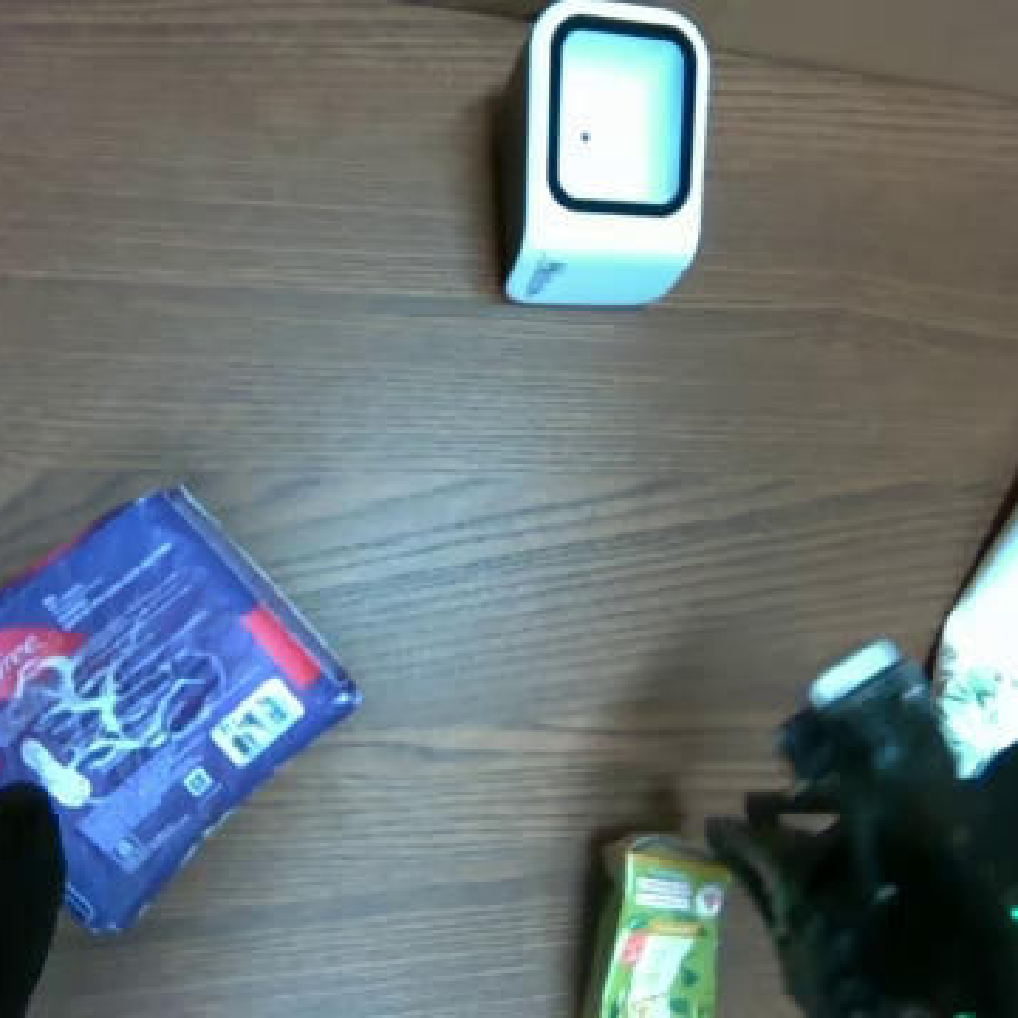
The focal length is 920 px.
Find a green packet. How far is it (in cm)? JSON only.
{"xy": [665, 971], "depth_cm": 41.3}
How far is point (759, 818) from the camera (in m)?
0.403
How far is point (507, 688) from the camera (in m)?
0.449
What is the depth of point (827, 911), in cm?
32.1
